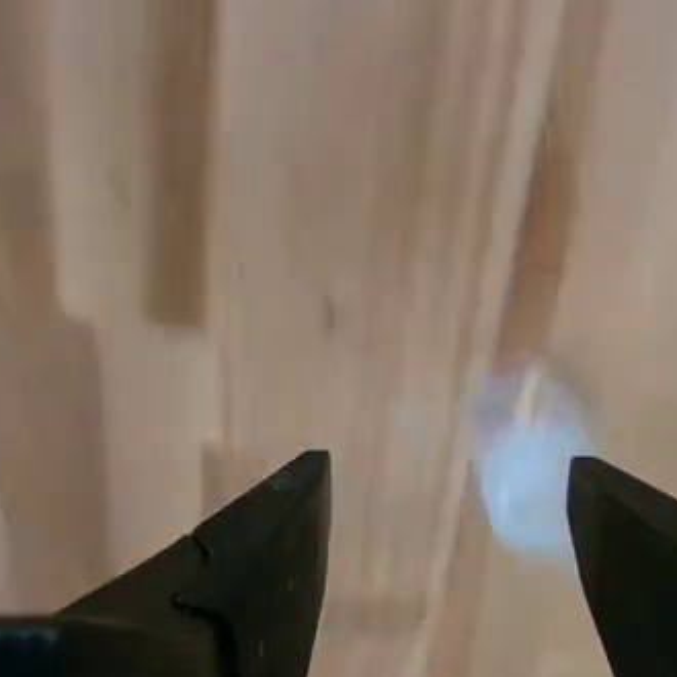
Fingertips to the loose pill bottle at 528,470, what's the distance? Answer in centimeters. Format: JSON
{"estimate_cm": 11.6}
